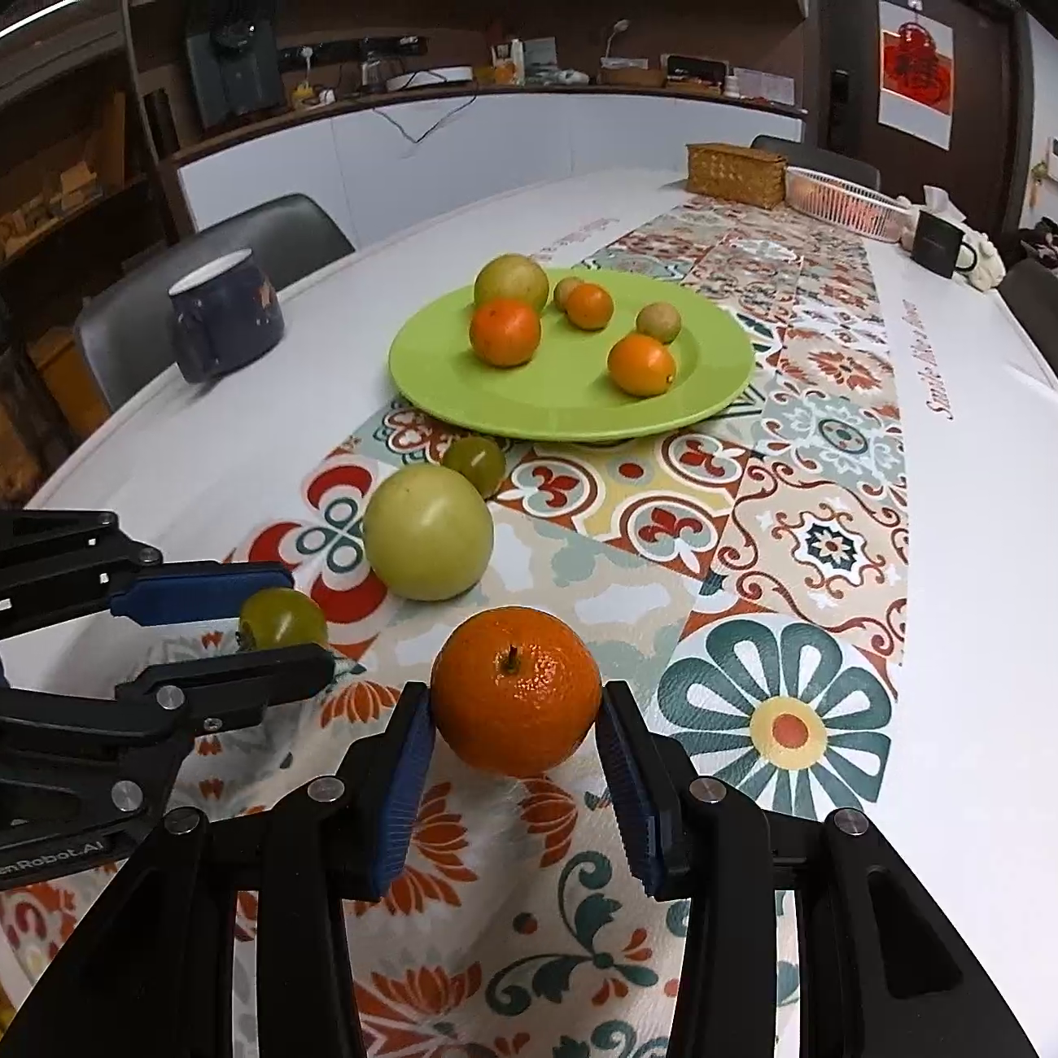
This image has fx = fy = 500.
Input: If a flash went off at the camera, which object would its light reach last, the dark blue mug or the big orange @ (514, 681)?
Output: the dark blue mug
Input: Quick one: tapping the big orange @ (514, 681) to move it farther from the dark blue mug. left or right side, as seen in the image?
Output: left
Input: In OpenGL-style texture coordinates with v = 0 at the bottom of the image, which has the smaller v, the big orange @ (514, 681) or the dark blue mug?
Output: the big orange
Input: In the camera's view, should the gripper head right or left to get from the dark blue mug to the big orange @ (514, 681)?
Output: right
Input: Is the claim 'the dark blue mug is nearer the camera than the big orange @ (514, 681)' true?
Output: no
